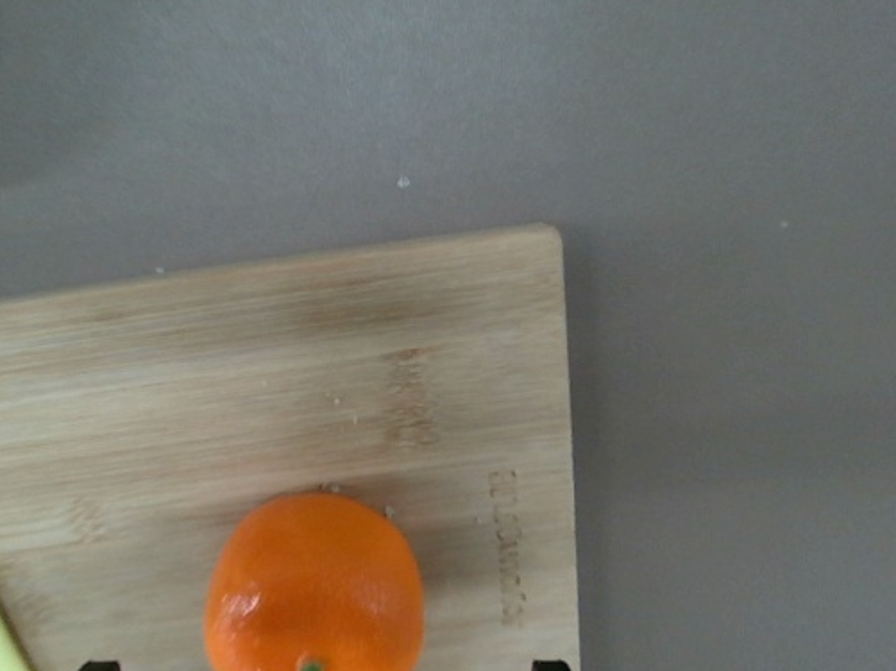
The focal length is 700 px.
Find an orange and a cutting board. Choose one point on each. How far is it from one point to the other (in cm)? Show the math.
Orange: at (313, 612), depth ≈ 20.8 cm
Cutting board: at (113, 423), depth ≈ 24.2 cm
Gap in the image plane ≈ 9.2 cm
Depth gap = 24.2 − 20.8 = 3.4 cm
Total distance = √(gap in the image plane² + depth gap²) = √(9.2² + 3.4²) = 9.8 cm
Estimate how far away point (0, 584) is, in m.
0.260
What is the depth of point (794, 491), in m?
0.275
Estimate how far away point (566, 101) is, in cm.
22.5
